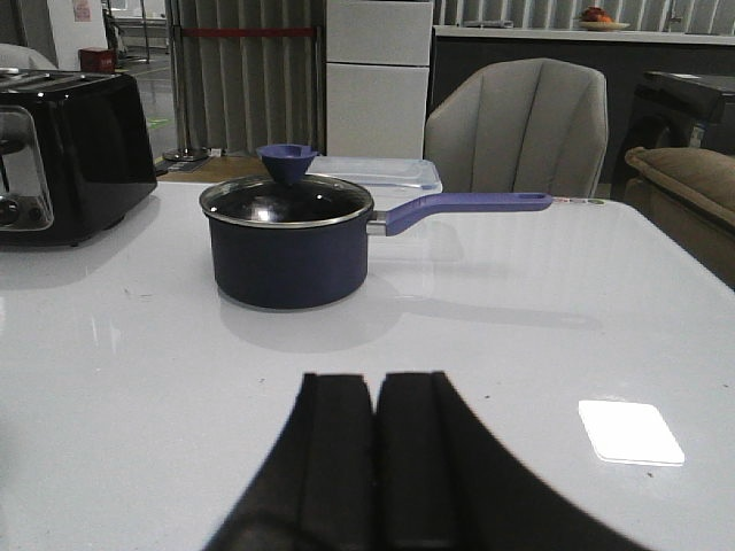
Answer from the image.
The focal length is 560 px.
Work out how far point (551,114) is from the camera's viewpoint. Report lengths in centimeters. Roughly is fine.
The depth is 144 centimeters.
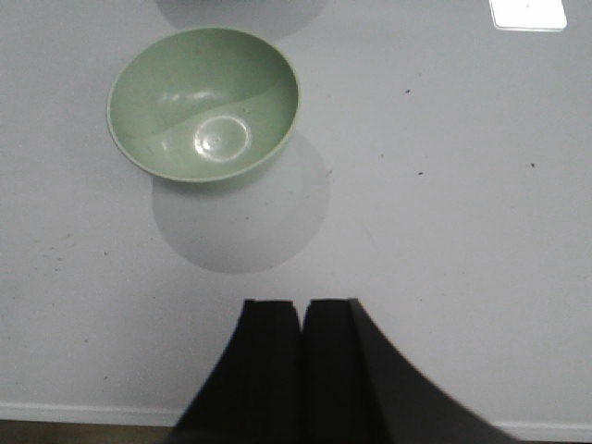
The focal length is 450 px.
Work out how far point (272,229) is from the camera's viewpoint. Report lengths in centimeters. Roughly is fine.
The depth is 34 centimeters.
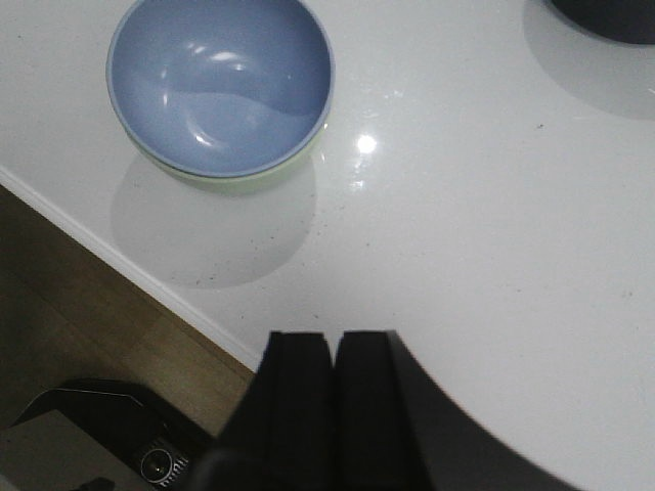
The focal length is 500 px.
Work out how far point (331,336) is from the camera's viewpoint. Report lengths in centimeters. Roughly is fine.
The depth is 32 centimeters.
